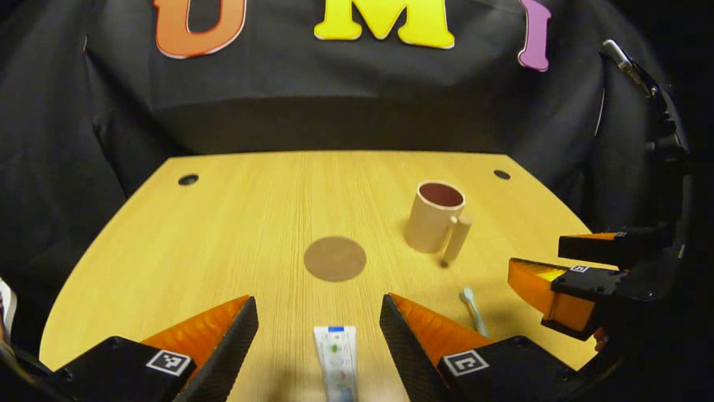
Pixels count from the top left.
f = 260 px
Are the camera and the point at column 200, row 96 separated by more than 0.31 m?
Yes.
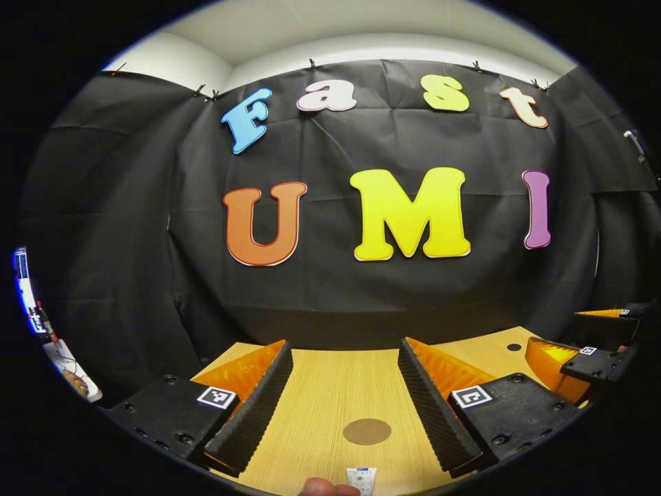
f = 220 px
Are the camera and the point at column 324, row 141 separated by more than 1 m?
No.
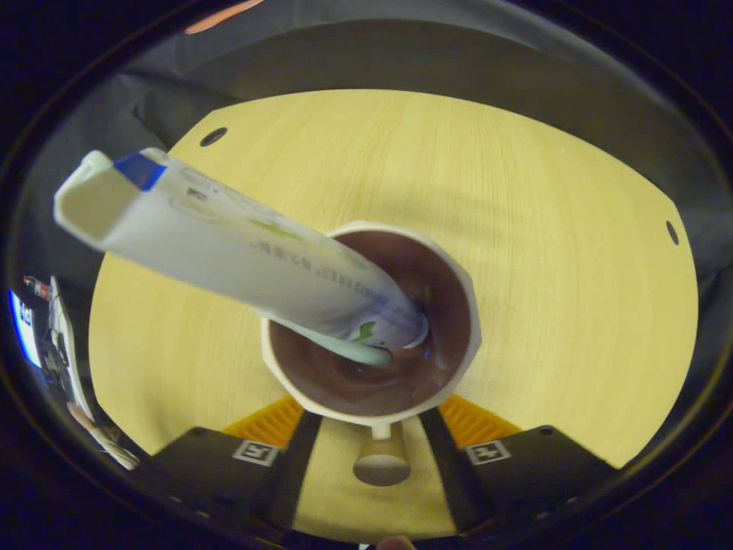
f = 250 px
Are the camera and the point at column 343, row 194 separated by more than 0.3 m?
No.
